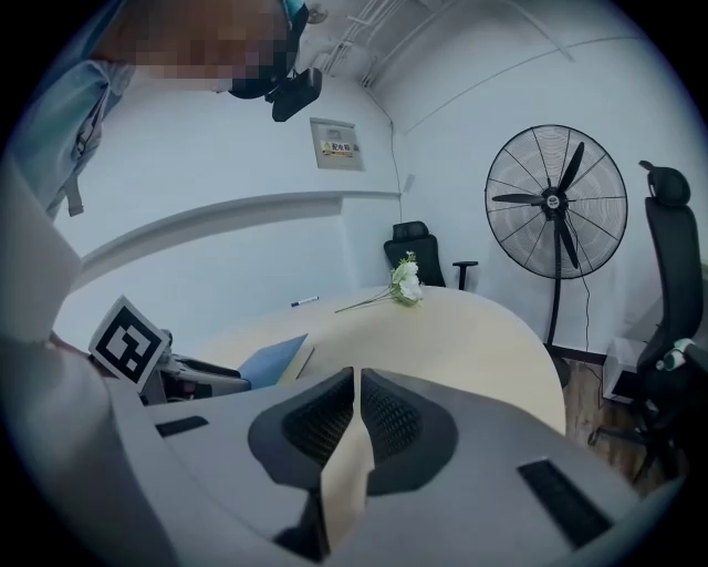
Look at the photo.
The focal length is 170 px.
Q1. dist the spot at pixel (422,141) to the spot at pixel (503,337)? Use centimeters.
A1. approx. 190.4cm

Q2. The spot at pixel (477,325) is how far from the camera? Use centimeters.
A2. approx. 30.2cm

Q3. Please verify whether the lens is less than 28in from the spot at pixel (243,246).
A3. no

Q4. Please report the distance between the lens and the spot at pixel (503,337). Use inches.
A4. approx. 9.3in

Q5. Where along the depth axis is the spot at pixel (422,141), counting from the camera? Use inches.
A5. approx. 51.5in

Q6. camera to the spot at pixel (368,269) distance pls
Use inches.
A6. approx. 60.6in

